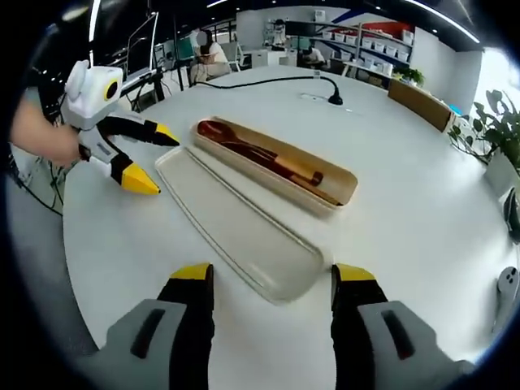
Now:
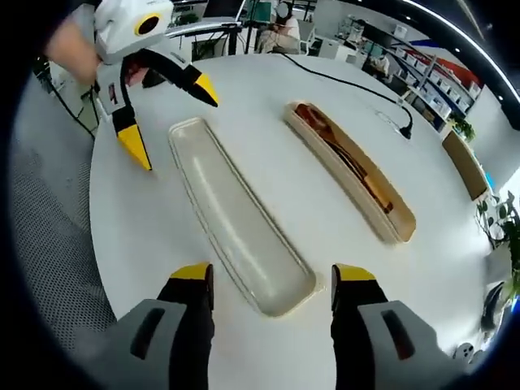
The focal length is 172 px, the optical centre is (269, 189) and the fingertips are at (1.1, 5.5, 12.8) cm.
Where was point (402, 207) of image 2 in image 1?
[337, 170]
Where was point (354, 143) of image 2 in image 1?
[257, 132]
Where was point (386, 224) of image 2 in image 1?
[311, 197]
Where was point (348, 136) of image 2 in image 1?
[250, 129]
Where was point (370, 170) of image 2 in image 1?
[281, 150]
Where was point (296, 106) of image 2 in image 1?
[196, 127]
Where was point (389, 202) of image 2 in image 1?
[315, 172]
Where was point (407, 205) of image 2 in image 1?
[341, 167]
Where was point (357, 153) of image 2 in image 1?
[262, 141]
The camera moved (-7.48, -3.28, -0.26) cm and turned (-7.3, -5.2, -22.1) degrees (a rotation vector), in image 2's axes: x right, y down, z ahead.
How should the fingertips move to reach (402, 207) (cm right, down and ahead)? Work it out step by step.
Match in image 1: (337, 170)
Lens distortion: too large to triangulate
Estimated depth ≈ 16.2 cm
Right of the camera ≈ 16.2 cm
Down from the camera ≈ 2.2 cm
Offset = (right, down, depth) − fingertips = (16.2, 2.2, 16.2) − (1.1, 5.5, 12.8) = (15.1, -3.3, 3.4) cm
Would closing now pinch that exact spot? no
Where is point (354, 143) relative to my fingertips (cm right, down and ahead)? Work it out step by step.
Match in image 1: (257, 132)
Lens distortion: too large to triangulate
Estimated depth ≈ 20.0 cm
Right of the camera ≈ 11.2 cm
Down from the camera ≈ -6.0 cm
Offset = (right, down, depth) − fingertips = (11.2, -6.0, 20.0) − (1.1, 5.5, 12.8) = (10.1, -11.5, 7.2) cm
Would closing now pinch that exact spot? no
